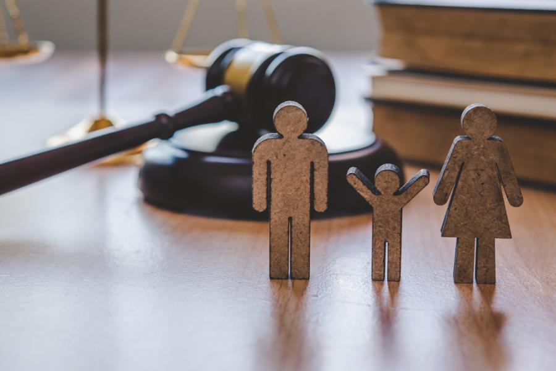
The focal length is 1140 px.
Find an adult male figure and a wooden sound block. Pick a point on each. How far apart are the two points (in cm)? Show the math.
Adult male figure: at (290, 188), depth ≈ 48.2 cm
Wooden sound block: at (228, 172), depth ≈ 57.7 cm
Gap in the image plane ≈ 3.1 cm
Depth gap = 57.7 - 48.2 = 9.5 cm
Straight-line distance = sqrt(gap in the image plane^2 + depth gap^2) = sqrt(3.1^2 + 9.5^2) = 10.0 cm
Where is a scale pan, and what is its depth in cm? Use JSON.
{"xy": [188, 57], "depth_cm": 77.1}
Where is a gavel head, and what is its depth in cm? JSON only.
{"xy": [273, 80], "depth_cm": 60.1}
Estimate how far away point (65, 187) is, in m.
0.646
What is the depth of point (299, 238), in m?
0.487
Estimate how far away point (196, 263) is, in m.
0.514
